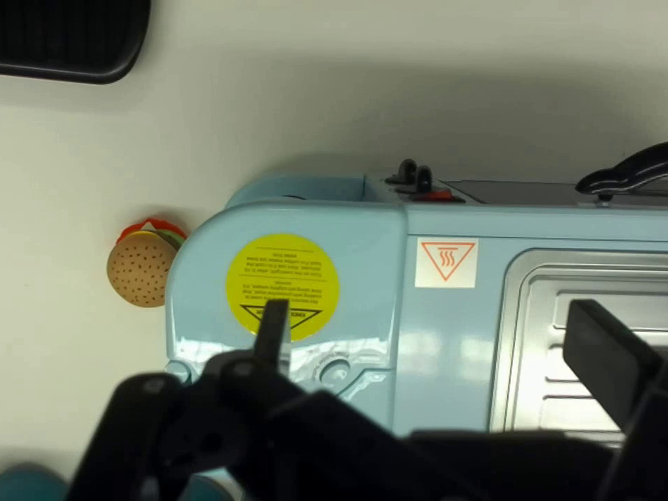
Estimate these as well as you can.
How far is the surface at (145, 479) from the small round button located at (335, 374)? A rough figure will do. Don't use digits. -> nine inches
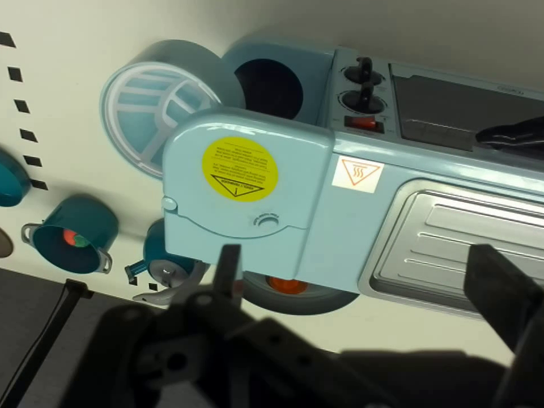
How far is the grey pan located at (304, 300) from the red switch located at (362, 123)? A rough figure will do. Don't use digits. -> seventeen inches
